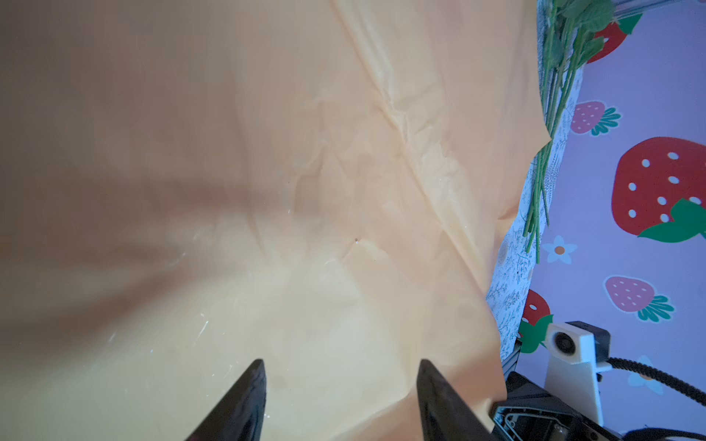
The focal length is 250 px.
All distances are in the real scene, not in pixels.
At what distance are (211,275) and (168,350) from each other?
3.7 centimetres

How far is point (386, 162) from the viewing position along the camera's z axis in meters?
0.169

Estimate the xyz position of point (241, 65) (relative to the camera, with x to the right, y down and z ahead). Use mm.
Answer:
(-45, -69, 110)

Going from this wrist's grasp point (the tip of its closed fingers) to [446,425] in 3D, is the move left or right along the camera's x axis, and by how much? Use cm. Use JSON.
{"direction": "right", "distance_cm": 2.9}

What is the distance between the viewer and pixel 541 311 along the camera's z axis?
595 millimetres

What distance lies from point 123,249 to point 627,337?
79.0cm

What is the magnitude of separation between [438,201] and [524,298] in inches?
19.85

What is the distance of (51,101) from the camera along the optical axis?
79mm

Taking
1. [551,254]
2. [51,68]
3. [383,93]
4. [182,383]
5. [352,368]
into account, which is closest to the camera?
[51,68]

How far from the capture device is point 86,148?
0.086 meters

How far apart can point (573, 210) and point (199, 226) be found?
729 mm

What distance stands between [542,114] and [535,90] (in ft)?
0.169

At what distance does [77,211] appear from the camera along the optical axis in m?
0.088

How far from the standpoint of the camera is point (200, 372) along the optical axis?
0.128 m

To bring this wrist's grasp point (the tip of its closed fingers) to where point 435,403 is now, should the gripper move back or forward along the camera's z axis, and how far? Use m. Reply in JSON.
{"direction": "back", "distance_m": 0.020}

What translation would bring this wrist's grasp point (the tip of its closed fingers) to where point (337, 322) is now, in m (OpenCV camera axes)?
(-0.004, 0.009, 0.077)

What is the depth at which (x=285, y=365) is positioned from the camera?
156 millimetres

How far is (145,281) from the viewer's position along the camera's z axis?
0.345ft

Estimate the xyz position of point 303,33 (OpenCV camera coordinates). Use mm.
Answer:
(-20, -91, 122)

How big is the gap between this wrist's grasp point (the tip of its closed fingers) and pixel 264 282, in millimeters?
66

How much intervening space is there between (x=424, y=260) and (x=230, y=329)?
16.1cm

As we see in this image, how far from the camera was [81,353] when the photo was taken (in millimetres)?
97

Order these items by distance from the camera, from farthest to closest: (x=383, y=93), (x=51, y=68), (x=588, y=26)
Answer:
(x=588, y=26), (x=383, y=93), (x=51, y=68)

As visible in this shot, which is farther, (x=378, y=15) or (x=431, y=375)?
(x=378, y=15)

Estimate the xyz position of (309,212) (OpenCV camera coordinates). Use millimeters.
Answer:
(-20, -10, 143)

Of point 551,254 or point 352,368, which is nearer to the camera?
point 352,368

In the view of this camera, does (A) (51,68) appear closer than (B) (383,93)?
Yes
